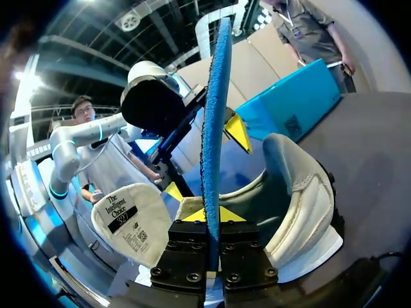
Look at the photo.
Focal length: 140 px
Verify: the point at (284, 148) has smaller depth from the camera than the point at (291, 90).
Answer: Yes
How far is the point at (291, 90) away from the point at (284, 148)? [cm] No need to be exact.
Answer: Approx. 26 cm
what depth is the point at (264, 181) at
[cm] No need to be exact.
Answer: Approx. 11 cm
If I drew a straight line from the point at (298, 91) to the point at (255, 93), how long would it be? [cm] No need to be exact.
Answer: Approx. 200 cm
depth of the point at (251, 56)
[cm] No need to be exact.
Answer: Approx. 179 cm
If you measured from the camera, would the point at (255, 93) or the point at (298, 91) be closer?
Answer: The point at (298, 91)
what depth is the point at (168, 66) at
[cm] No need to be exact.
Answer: Approx. 440 cm
